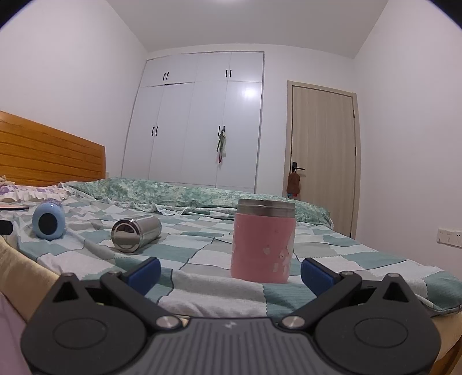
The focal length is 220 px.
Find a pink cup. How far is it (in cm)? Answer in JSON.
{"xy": [263, 241], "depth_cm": 25.3}
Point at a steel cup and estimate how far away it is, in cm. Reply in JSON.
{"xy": [136, 235], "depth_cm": 35.9}
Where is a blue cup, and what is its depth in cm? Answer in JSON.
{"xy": [48, 221], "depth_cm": 31.7}
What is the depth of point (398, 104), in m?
1.368
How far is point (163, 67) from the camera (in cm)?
247.9
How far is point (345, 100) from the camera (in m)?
2.226
